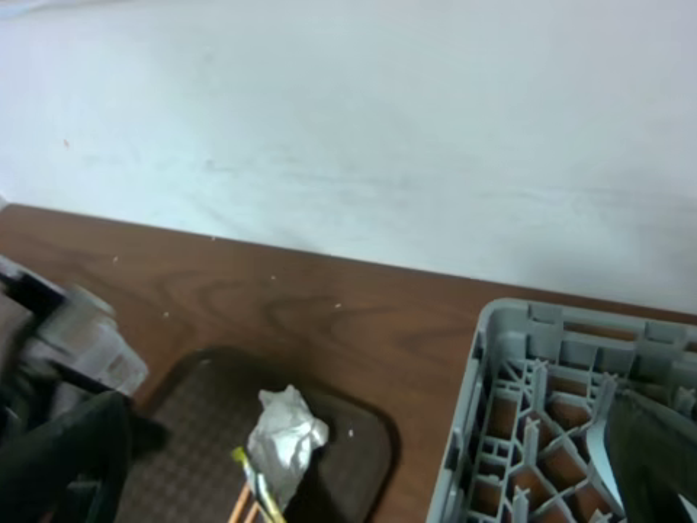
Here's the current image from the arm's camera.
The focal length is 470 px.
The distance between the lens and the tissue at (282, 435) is 468 millimetres.
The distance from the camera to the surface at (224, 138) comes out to 585 millimetres.
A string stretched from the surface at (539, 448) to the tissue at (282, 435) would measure 244 millimetres.
